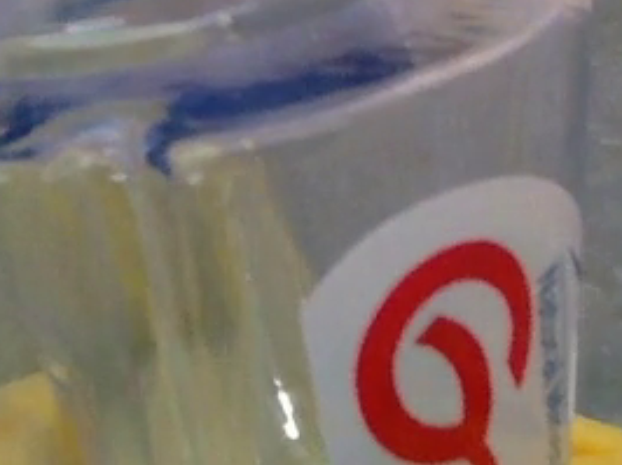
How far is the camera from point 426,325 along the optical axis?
0.165 ft

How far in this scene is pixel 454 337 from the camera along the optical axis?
0.051 m

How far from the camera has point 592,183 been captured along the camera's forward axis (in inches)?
20.51

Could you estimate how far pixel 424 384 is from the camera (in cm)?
5.2

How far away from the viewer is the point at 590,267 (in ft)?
1.644
